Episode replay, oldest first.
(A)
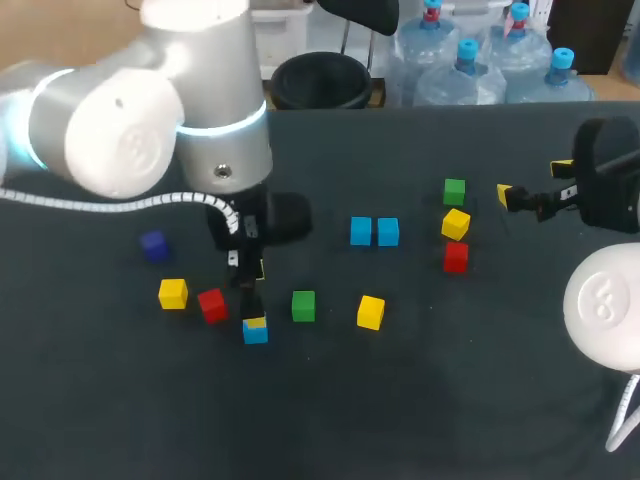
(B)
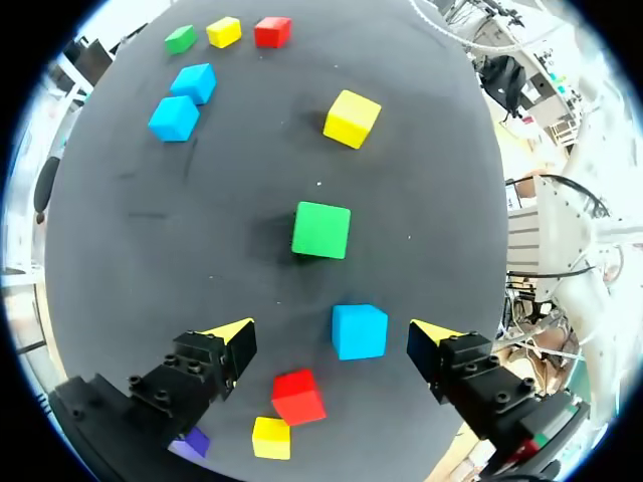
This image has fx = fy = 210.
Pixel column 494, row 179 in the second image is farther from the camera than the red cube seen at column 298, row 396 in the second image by 7.2 centimeters.
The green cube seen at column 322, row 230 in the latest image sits 11.9 centimeters from the camera.
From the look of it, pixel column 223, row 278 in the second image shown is 13.7 centimeters from the camera.
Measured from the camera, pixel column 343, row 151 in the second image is 15.4 centimeters away.
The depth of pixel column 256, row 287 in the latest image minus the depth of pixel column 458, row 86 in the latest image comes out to -4.7 centimeters.
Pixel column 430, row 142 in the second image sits 16.9 centimeters from the camera.
